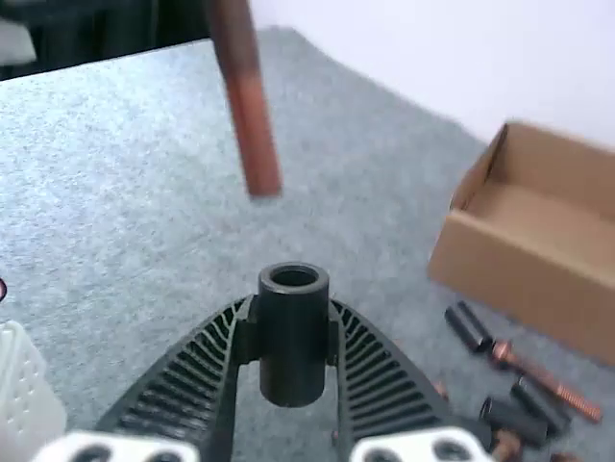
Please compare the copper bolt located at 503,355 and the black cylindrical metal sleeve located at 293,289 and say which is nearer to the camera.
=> The black cylindrical metal sleeve is closer to the camera.
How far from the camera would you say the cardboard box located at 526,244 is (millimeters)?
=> Roughly 295 mm from the viewpoint.
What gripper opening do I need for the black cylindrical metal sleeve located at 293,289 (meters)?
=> 0.019 m
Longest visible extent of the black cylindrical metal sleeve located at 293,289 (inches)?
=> Roughly 1.7 in.
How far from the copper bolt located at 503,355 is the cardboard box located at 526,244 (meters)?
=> I get 0.076 m.
